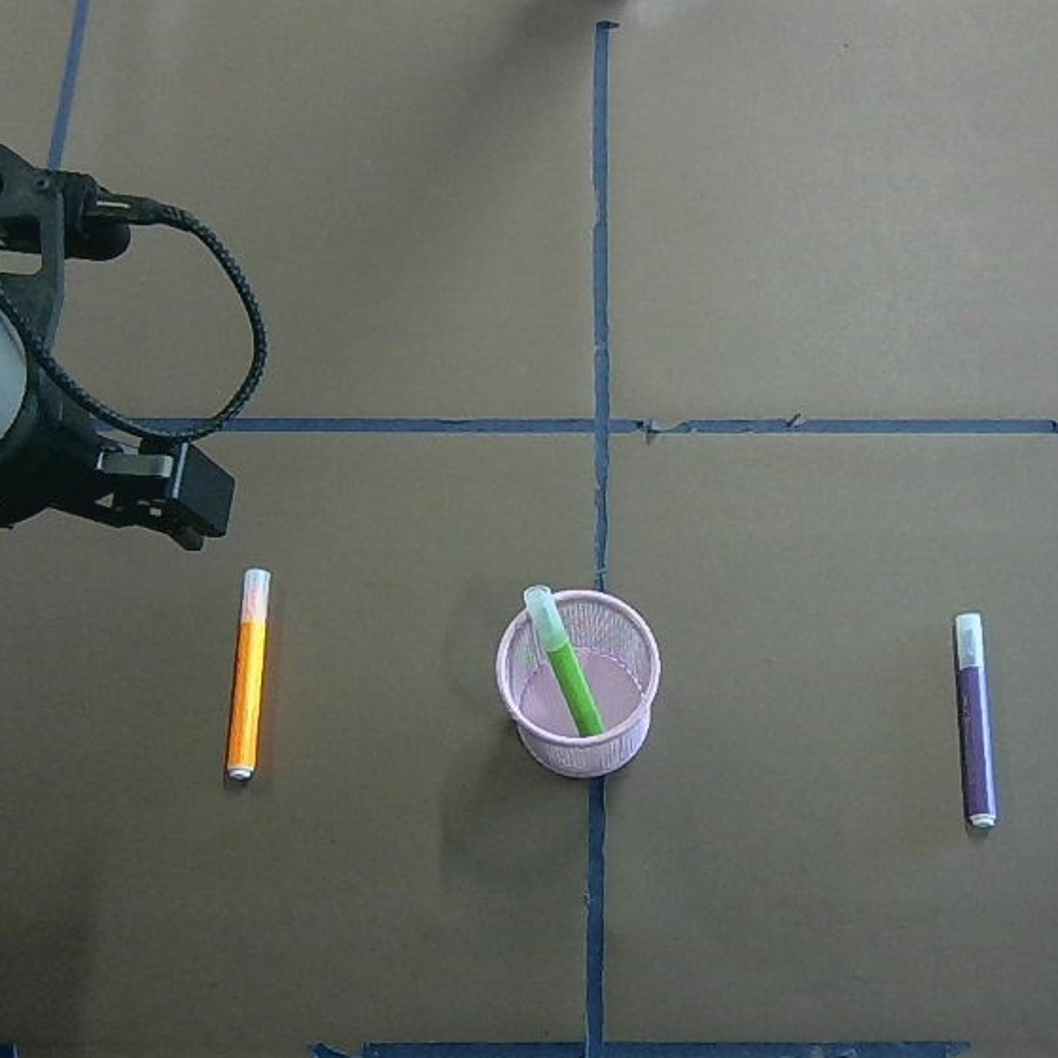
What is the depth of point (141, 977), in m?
0.766
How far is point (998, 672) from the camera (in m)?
0.839
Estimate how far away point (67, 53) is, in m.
1.000
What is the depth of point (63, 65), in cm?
99.5
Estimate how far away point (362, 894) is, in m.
0.788
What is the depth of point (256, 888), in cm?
78.9
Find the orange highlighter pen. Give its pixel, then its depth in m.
(243, 748), 0.809 m
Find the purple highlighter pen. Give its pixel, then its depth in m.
(969, 638), 0.840 m
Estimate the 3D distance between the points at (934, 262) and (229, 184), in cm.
51.4
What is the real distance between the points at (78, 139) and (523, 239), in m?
0.339
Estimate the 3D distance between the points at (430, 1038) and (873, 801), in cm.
29.7
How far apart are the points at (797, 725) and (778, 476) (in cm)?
17.2
